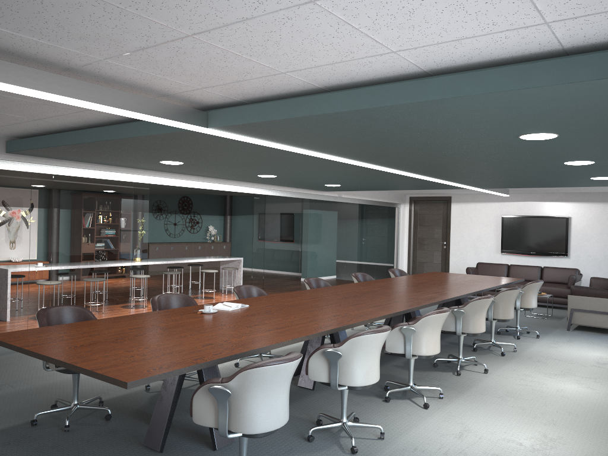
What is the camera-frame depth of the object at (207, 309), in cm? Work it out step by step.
Opposite edges: (198, 310), (217, 310)
Real size parallel to the image plane ~ 15.2 cm
Size in the image = 217 - 198 = 19 px
Focal length ~ 530 px
Distance = focal length * real size / size in the image = 530 * 15.2 / 19 = 424.0 cm
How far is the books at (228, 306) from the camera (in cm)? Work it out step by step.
Opposite edges: (216, 304), (248, 307)
Real size parallel to the image plane ~ 26.3 cm
Size in the image = sqrt((248 - 216)**2 + (307 - 304)**2) = 32 px
Distance = focal length * real size / size in the image = 530 * 26.3 / 32 = 435.6 cm
